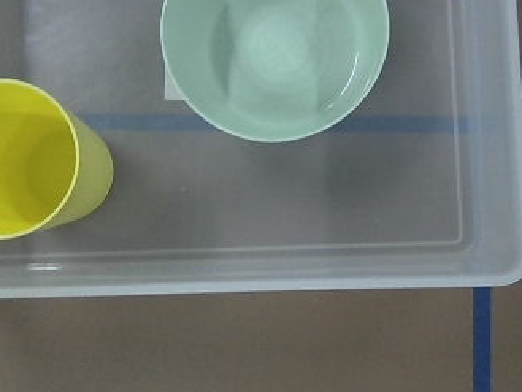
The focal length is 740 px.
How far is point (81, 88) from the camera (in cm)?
43.2
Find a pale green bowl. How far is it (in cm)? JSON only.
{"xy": [276, 5], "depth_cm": 42.8}
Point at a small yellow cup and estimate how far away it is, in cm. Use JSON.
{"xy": [15, 167], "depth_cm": 41.1}
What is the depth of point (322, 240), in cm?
41.9
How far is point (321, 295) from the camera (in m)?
0.42
